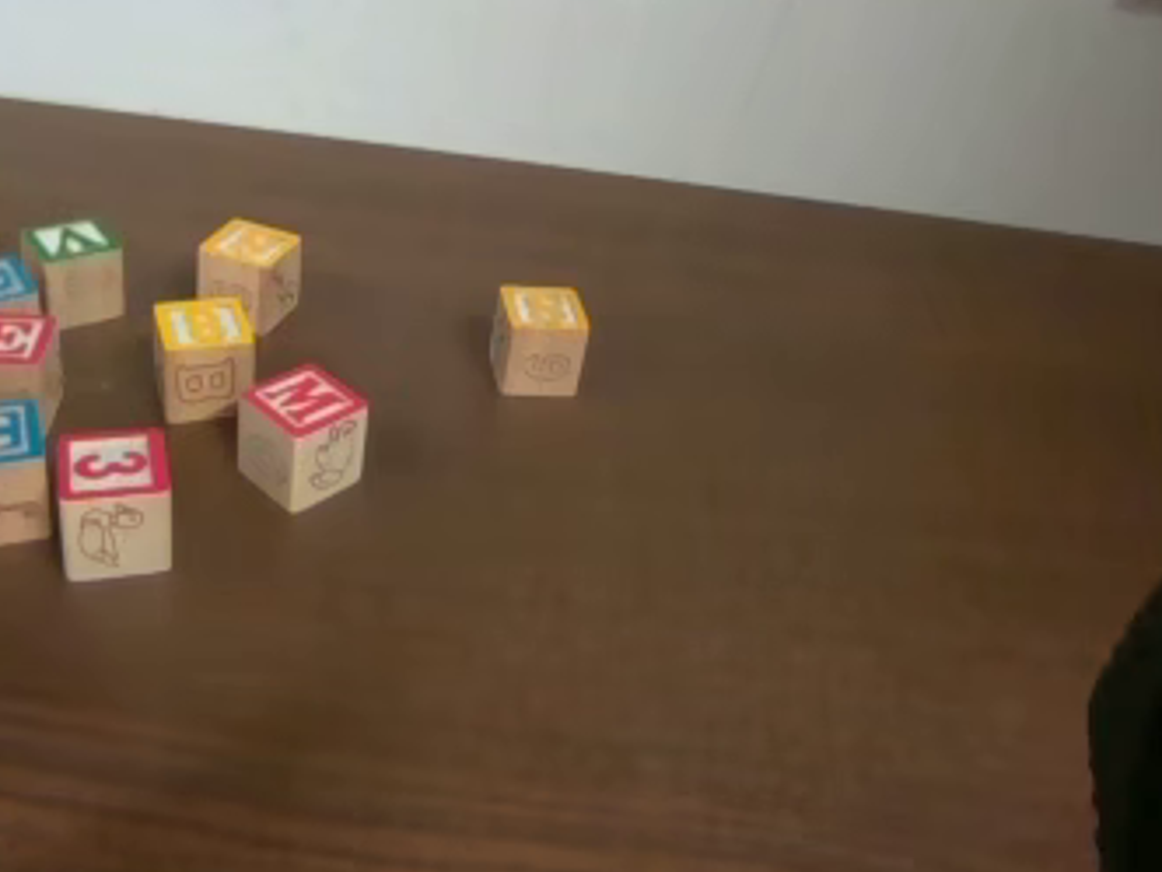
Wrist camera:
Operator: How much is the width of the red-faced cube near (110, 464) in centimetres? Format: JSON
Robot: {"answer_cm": 2.9}
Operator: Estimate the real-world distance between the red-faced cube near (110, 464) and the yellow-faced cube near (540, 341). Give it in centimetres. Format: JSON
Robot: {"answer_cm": 16.6}
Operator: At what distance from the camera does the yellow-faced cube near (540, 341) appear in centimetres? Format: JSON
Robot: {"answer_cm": 42.2}
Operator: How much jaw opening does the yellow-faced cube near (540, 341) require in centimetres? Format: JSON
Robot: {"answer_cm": 3.5}
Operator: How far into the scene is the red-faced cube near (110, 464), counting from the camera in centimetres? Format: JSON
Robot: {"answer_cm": 32.5}
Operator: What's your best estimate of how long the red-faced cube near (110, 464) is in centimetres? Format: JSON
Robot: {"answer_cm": 4.1}
